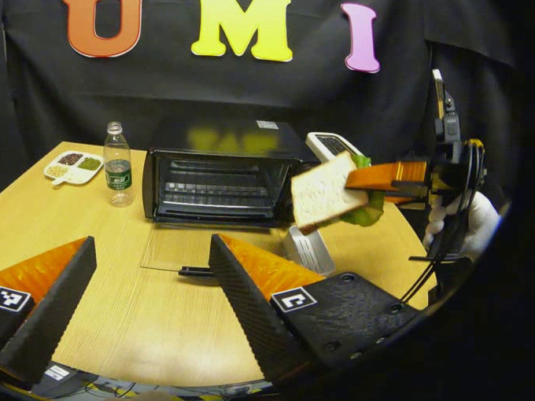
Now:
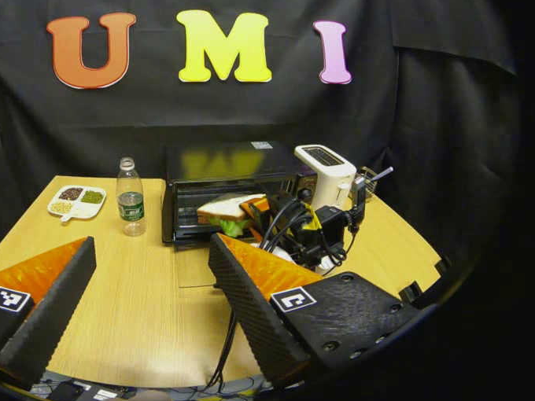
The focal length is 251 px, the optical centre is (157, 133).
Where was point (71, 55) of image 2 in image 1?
[85, 25]
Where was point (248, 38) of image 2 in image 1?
[268, 14]
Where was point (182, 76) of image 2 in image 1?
[194, 49]
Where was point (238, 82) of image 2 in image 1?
[255, 59]
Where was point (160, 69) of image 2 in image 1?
[172, 41]
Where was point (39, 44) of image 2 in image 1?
[55, 14]
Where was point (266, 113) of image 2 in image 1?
[284, 95]
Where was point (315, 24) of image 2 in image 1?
[343, 6]
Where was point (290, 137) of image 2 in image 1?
[309, 124]
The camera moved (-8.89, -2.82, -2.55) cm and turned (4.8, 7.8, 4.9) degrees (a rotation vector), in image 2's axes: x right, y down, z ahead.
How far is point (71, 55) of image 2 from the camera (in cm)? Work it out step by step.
Match in image 1: (85, 25)
Lens distortion: too large to triangulate
Depth by eye ~ 77.1 cm
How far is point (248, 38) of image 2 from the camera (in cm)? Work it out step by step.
Match in image 1: (268, 14)
Lens distortion: too large to triangulate
Depth by eye ~ 78.5 cm
